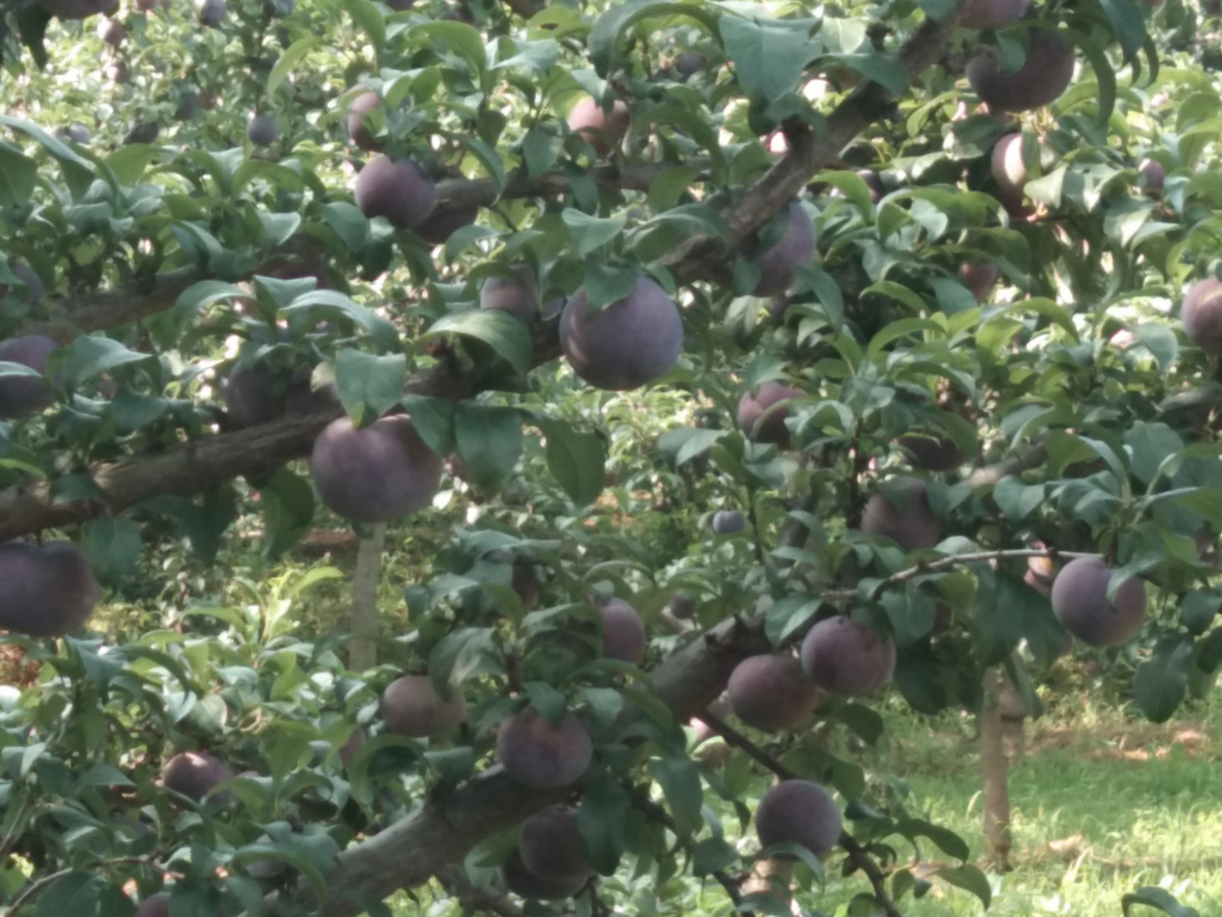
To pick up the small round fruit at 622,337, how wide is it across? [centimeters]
5.5
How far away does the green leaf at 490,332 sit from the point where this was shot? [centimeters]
97.9
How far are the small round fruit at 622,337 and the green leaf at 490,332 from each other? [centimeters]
7.0
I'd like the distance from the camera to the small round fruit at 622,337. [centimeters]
102.1
